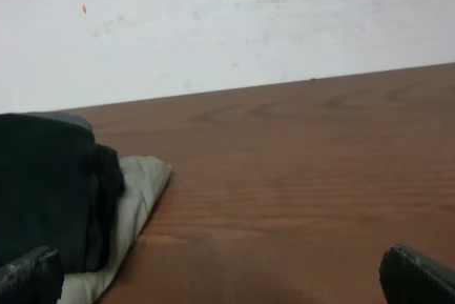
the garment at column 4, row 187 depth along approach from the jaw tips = 141 millimeters
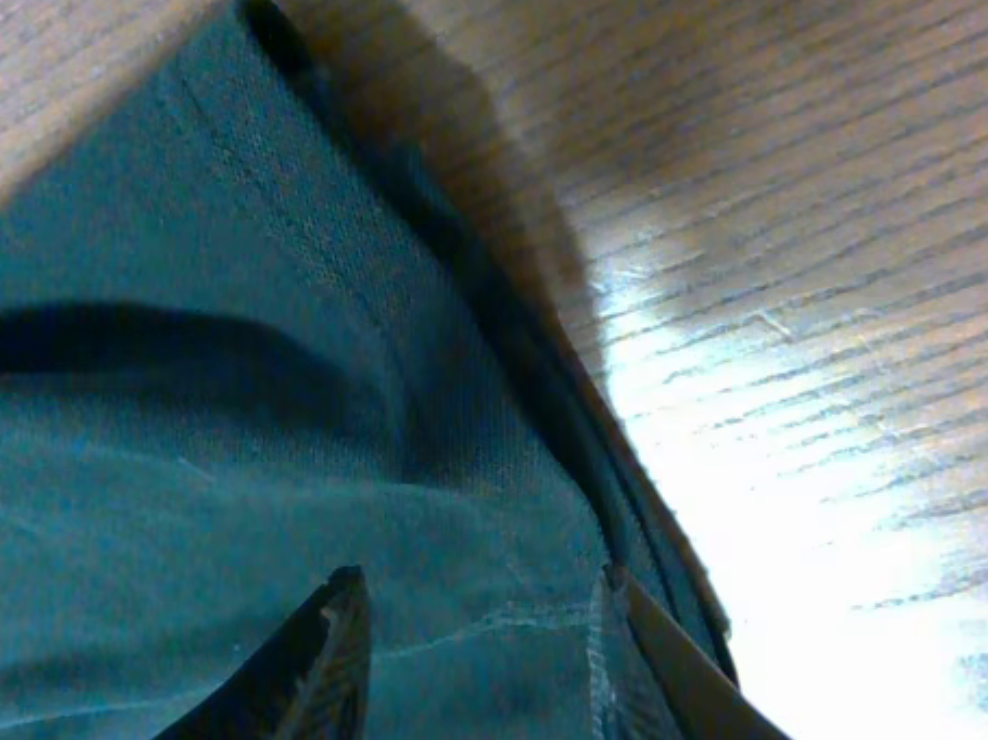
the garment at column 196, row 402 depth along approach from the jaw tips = 51 millimeters
